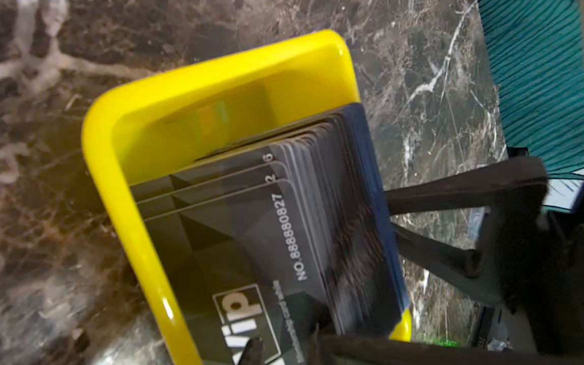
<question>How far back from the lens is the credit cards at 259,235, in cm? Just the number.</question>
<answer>10.2</answer>
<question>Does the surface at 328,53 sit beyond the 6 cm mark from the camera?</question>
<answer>Yes.</answer>
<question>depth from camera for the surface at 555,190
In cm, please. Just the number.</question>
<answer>52.3</answer>
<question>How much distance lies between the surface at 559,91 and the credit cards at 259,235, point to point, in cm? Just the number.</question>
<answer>50.5</answer>
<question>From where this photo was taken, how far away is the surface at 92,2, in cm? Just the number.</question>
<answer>10.1</answer>
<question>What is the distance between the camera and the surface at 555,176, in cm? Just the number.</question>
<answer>51.0</answer>
